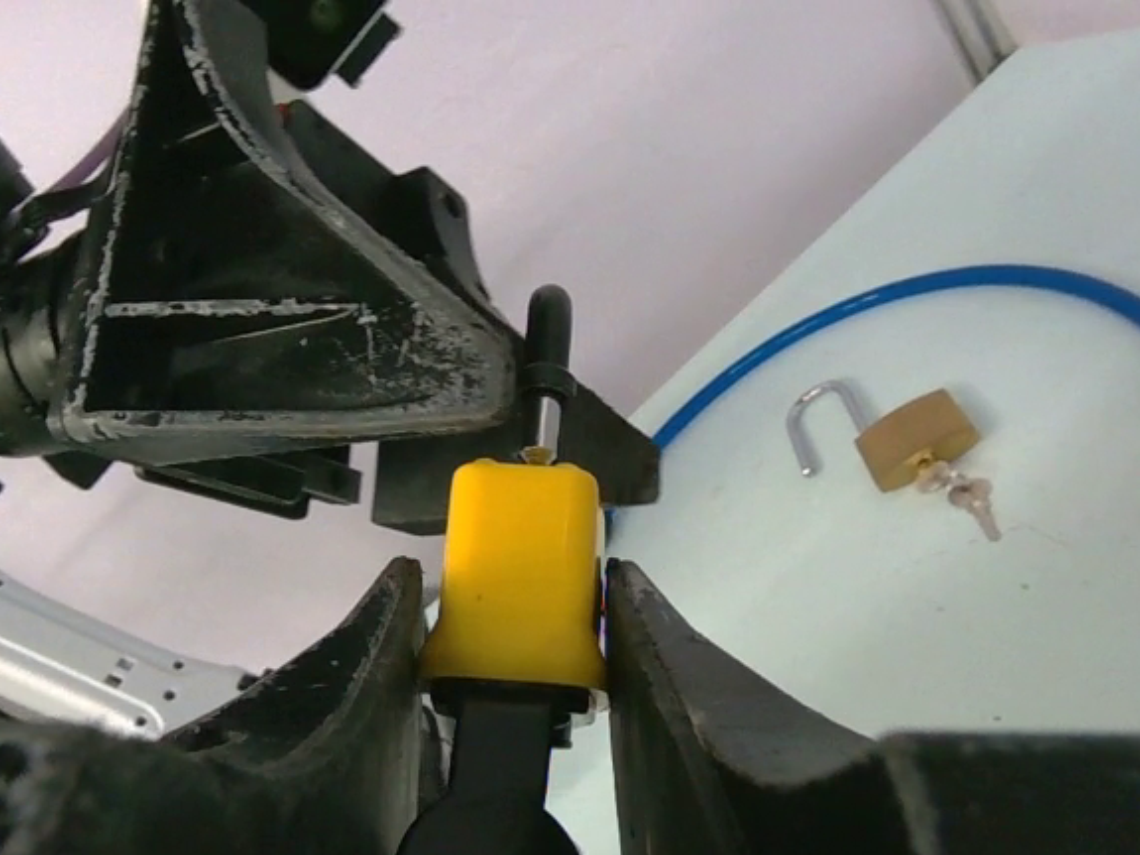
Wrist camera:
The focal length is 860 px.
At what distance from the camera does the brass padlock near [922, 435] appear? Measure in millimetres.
The brass padlock near [922, 435] sits about 458mm away.
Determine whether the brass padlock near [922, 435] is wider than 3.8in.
No
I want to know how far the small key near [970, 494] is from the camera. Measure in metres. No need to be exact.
It's about 0.43m away.
